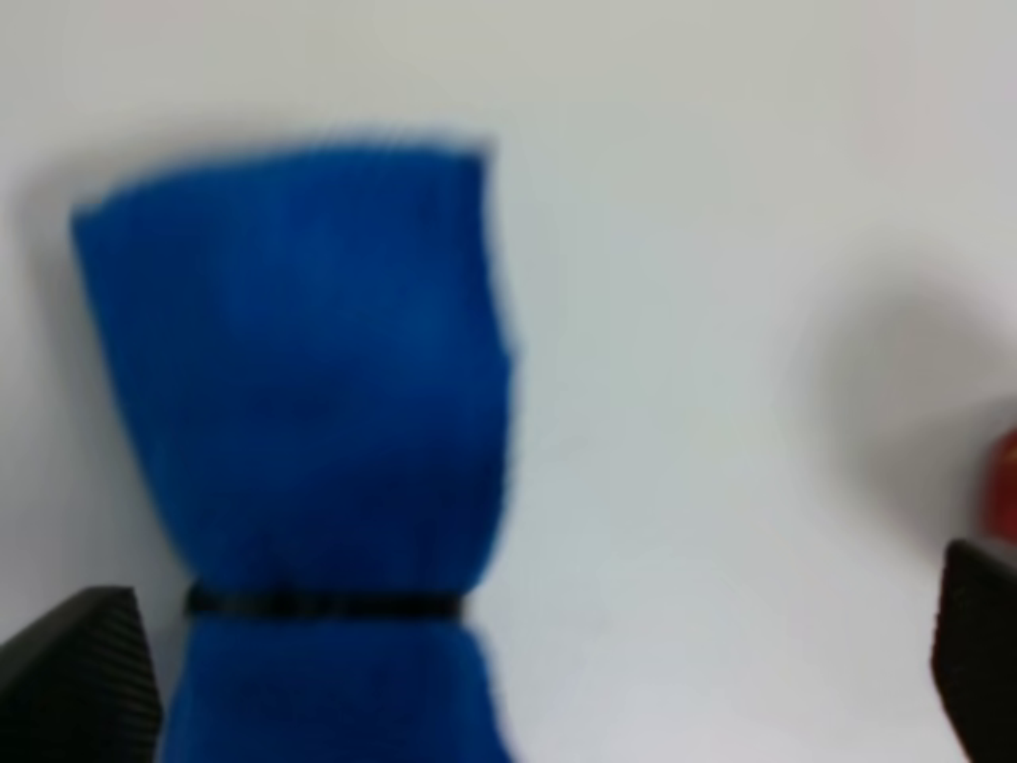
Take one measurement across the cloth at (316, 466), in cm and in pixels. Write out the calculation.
Physical span ≈ 7.6 cm
Opposite edges: (150, 486), (508, 443)
Span in pixels = √((508 − 150)² + (486 − 443)²) = 361 px
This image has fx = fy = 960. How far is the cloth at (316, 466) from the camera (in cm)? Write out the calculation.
Distance from the camera = focal length × physical span / span in pixels = 960 × 7.6 / 361 = 20.2 cm
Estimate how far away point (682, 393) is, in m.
0.244
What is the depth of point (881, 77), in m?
0.280
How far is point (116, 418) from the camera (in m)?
0.192
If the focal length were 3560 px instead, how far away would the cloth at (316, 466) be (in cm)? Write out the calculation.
Distance from the camera = focal length × physical span / span in pixels = 3560 × 7.6 / 361 = 74.9 cm
